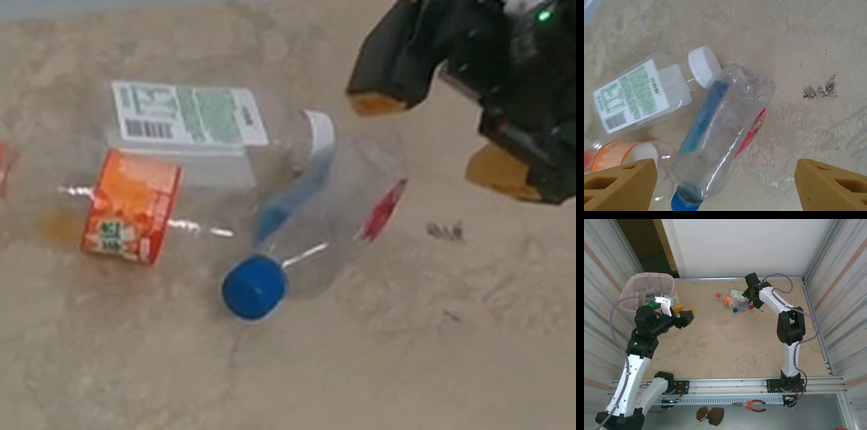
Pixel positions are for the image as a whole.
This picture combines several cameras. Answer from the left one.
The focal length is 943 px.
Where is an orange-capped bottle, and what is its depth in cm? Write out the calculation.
Pixel: (102, 202)
Edge pixels: (91, 252), (116, 149)
Span in the image = √((116 − 91)² + (252 − 149)²) = 106 px
True span ≈ 5.7 cm
Distance from the camera = focal length × true span ÷ span in the image = 943 × 5.7 ÷ 106 = 50.7 cm
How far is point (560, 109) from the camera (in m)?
0.44
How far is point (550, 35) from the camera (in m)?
0.42
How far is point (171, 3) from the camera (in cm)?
73.8
